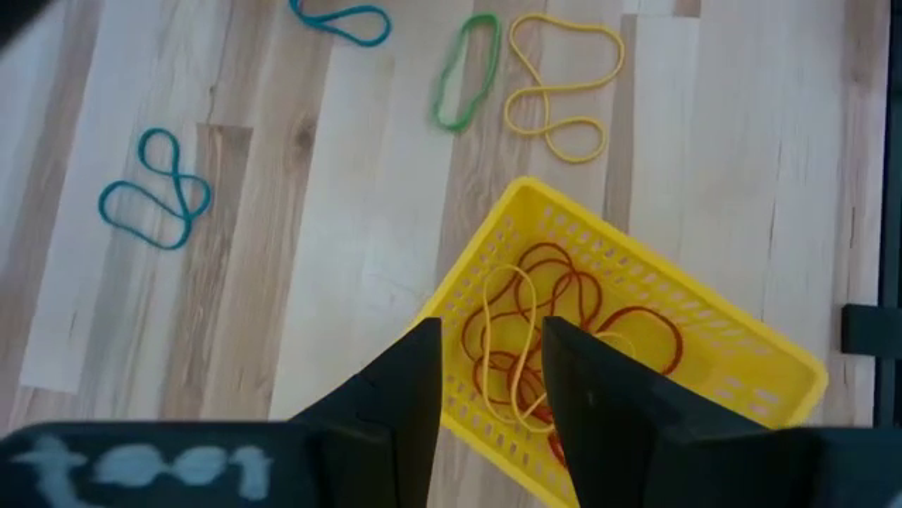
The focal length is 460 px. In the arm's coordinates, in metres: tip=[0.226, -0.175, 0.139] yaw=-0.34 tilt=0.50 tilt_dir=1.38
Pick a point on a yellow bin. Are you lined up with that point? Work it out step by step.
Yellow bin: at (677, 316)
Going straight down, the gripper lands at: (495, 331)
Offset right in the picture: about 0.092 m
Offset up in the picture: about 0.008 m
Picture right, in the arm's axes = (cos(yaw), sin(yaw)) = (cos(-0.34), sin(-0.34)) = (0.943, -0.333)
Picture up, in the arm's axes = (-sin(yaw), cos(yaw)) = (0.333, 0.943)
Move = offset right * picture right + offset up * picture up = 0.092 * (0.943, -0.333) + 0.008 * (0.333, 0.943) = (0.089, -0.023) m
Target = tip + move = (0.226, -0.175) + (0.089, -0.023) = (0.315, -0.198) m
Distance to move = sqrt(0.089^2 + (-0.023)^2) = 0.092 m
Lined up (within 0.02 m)? 0.092 >= 0.02, so no
